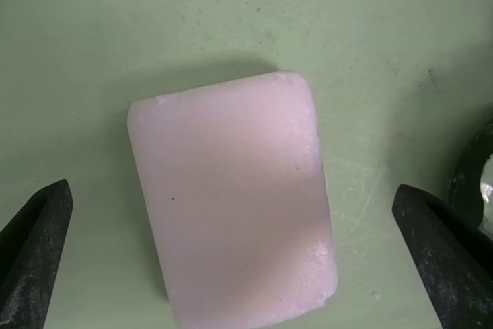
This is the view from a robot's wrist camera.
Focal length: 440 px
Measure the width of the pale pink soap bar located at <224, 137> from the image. About 5.8 cm
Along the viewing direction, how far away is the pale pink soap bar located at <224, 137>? About 13.6 cm
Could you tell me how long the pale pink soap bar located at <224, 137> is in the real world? About 8.3 cm
